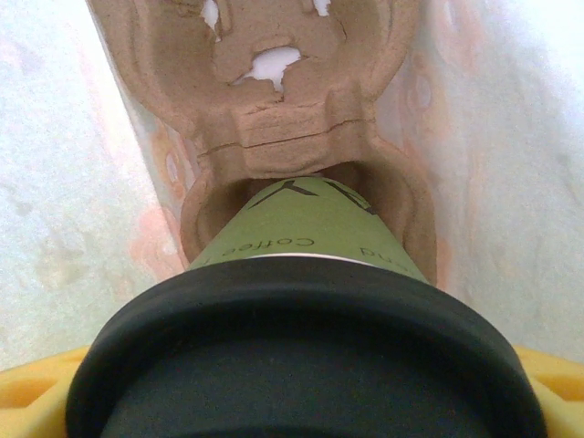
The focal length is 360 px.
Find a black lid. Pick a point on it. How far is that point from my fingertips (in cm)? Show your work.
Where the fingertips would meet: at (293, 355), depth ≈ 9.3 cm
Black lid: at (278, 347), depth ≈ 5.0 cm
Ahead = object depth - fingertip depth = 5.0 - 9.3 = -4.3 cm
Right of the fingertips ≈ -0.3 cm
Down from the fingertips ≈ -1.7 cm
Total distance = sqrt(ahead^2 + right^2 + down^2) = sqrt((-4.3)^2 + (-0.3)^2 + (-1.7)^2) = 4.6 cm
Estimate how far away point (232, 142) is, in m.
0.128
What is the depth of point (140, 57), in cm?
11.6
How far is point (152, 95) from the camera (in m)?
0.121
